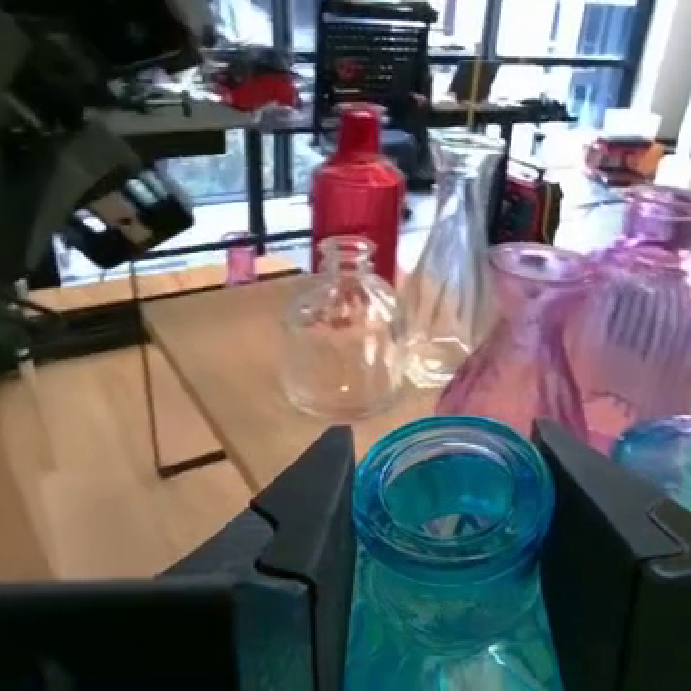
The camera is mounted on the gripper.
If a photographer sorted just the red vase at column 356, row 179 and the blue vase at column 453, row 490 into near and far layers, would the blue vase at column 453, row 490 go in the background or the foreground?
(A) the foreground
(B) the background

(A) the foreground

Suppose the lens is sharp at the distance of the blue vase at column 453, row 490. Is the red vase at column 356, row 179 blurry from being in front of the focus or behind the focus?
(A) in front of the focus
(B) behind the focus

(B) behind the focus

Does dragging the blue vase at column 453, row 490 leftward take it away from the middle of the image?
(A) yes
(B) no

(B) no

